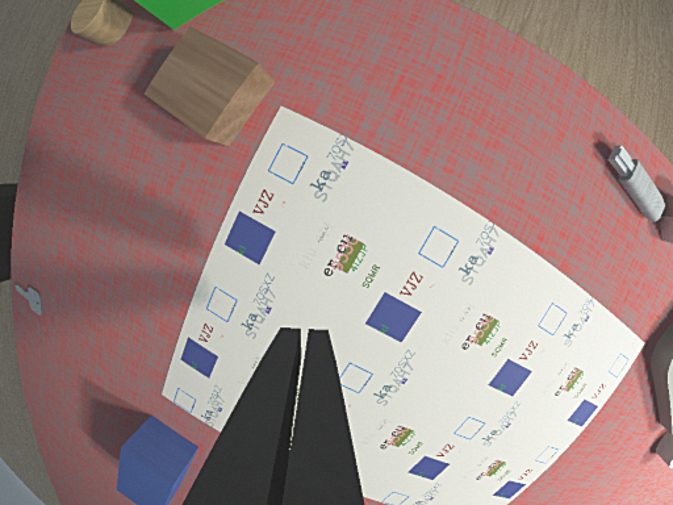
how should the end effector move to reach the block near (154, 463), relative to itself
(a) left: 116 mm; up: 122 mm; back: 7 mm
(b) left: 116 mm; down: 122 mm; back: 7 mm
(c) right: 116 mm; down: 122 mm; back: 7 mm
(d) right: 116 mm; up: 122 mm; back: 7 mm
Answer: b
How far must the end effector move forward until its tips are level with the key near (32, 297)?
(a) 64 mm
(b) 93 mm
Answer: a
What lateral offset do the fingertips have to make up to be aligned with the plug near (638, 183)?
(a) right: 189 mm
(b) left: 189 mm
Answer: a
